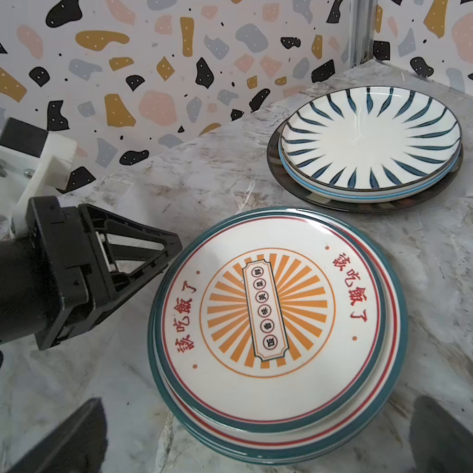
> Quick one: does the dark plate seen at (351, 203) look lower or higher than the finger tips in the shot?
higher
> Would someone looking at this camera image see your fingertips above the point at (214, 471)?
yes
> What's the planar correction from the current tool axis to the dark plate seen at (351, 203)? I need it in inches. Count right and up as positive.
(+3.9, -1.2)
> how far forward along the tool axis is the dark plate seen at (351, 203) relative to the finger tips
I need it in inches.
9.5
